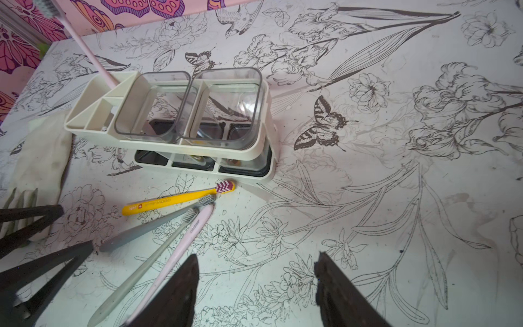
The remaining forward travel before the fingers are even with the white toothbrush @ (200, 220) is 12.5 centimetres.
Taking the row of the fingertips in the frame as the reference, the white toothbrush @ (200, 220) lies above it.
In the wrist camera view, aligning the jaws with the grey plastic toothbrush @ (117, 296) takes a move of 18.5 centimetres to the left and 17.1 centimetres down.
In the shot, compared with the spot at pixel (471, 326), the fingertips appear higher.
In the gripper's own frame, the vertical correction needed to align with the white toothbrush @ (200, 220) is 9.2 centimetres down.
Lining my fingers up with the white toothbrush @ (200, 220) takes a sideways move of 7.8 centimetres to the left.
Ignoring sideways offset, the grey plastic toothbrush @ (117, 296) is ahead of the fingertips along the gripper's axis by 7.7 centimetres.
